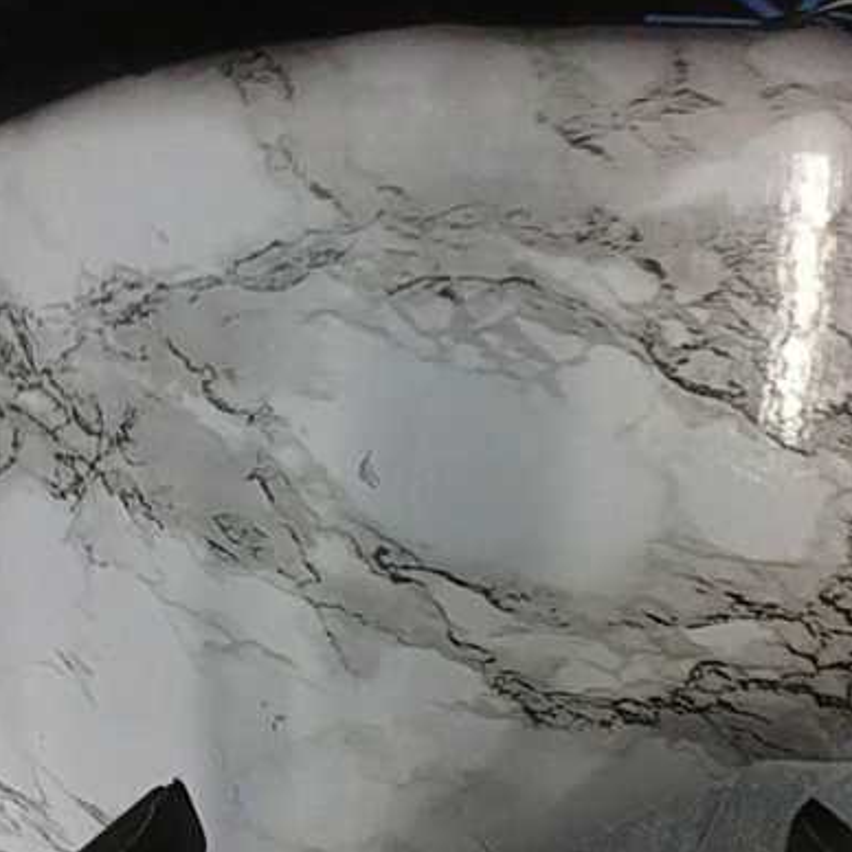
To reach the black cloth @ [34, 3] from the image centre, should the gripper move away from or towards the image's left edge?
Towards.
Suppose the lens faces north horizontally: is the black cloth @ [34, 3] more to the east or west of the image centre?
West.
